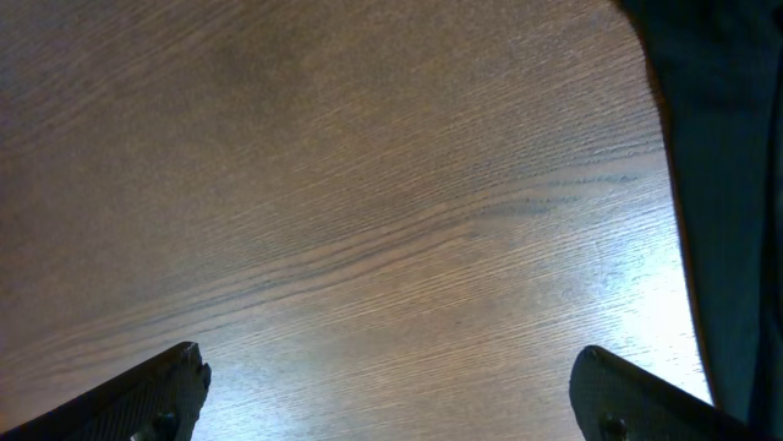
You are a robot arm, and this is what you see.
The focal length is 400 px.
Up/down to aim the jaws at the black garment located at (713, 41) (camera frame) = up
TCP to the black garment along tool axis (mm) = 145
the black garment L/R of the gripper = right
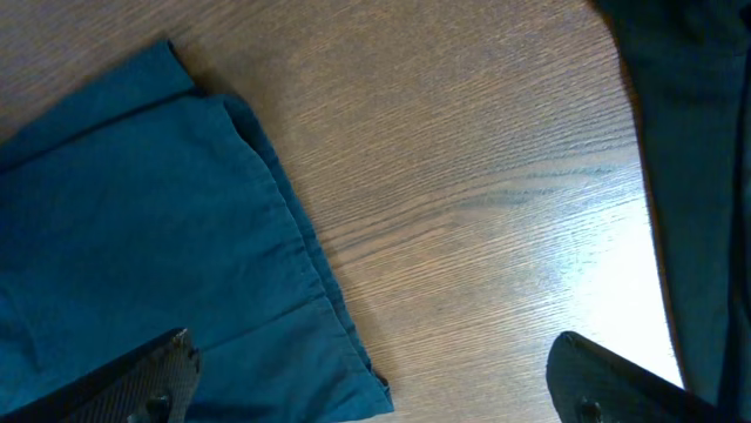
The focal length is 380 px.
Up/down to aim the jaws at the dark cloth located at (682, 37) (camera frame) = up
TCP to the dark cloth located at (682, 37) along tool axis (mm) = 146
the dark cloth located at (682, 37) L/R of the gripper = right
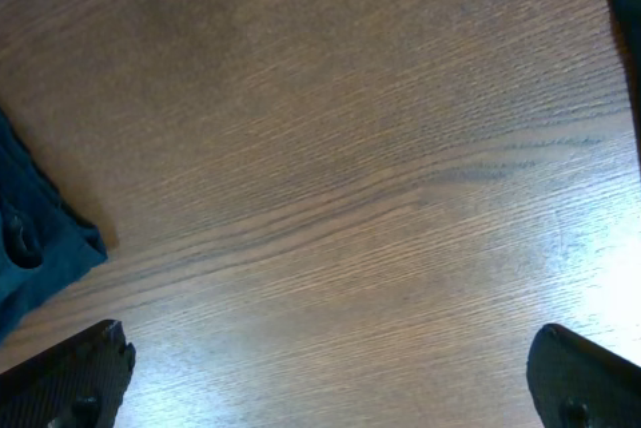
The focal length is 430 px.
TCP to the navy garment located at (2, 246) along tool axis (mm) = 168
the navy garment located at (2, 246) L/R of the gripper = left
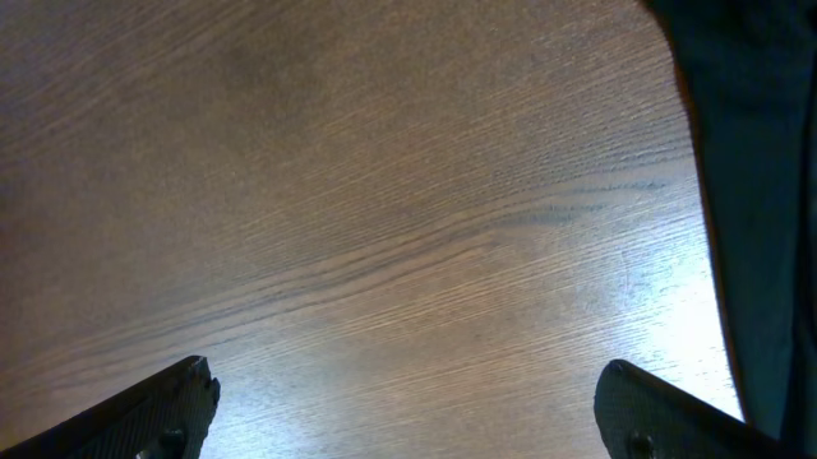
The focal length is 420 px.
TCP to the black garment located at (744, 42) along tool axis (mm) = 145
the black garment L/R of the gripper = right
